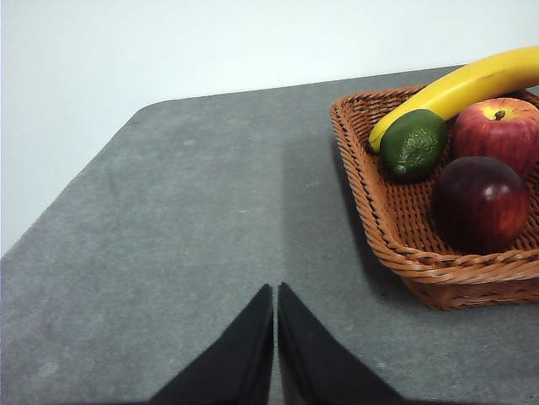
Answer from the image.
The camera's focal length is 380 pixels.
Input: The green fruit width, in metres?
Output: 0.053
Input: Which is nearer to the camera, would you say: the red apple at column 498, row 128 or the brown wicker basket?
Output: brown wicker basket
